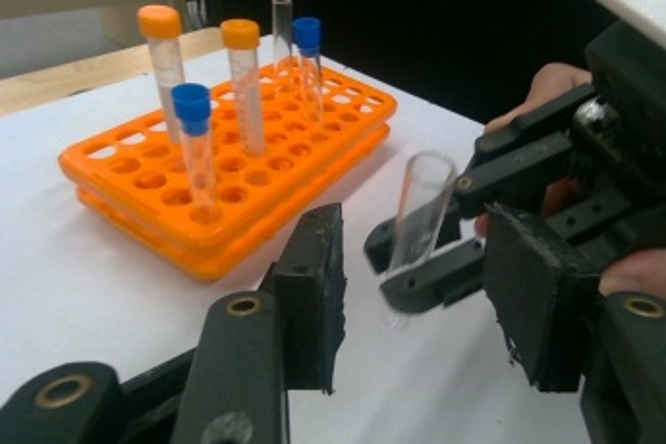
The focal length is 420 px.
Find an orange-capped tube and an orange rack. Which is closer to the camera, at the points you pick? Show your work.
Orange-capped tube: at (161, 24), depth ≈ 22.6 cm
Orange rack: at (124, 166), depth ≈ 26.3 cm
Compare the depths: 22.6 < 26.3
Closer: orange-capped tube
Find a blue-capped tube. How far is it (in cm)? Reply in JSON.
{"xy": [190, 93], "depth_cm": 18.6}
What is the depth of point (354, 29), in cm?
117.9
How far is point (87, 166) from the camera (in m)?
0.248
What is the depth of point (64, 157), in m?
0.251
